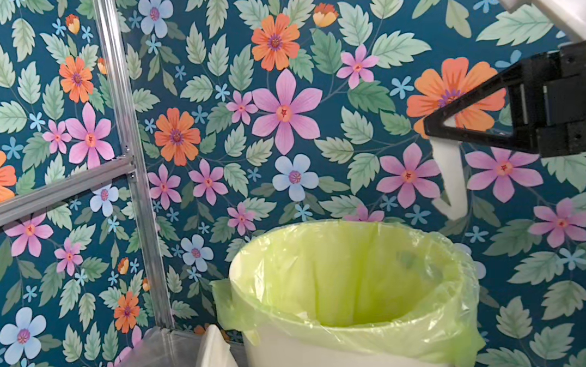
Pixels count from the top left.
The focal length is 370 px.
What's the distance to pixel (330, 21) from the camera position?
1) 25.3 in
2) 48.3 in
1) 25.3 in
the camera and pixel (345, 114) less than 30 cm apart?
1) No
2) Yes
1) No
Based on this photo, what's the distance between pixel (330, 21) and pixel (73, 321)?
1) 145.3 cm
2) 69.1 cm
2) 69.1 cm
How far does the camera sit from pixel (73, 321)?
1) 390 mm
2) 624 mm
2) 624 mm
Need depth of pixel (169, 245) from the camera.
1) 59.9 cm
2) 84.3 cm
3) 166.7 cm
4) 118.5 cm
2) 84.3 cm
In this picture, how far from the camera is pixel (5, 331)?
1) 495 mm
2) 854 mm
1) 495 mm
